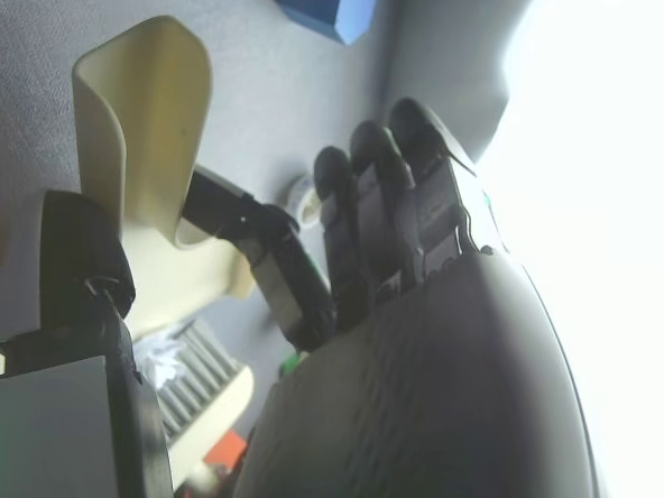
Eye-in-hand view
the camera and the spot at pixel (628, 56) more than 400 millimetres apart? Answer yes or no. no
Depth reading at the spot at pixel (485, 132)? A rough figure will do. 283 millimetres
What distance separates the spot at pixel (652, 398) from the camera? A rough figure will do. 413 millimetres
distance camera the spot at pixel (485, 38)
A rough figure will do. 245 millimetres
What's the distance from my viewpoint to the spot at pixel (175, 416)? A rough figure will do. 260 millimetres
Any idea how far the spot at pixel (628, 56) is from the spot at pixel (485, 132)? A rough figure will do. 95 millimetres
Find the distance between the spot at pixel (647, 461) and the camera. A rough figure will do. 464 millimetres
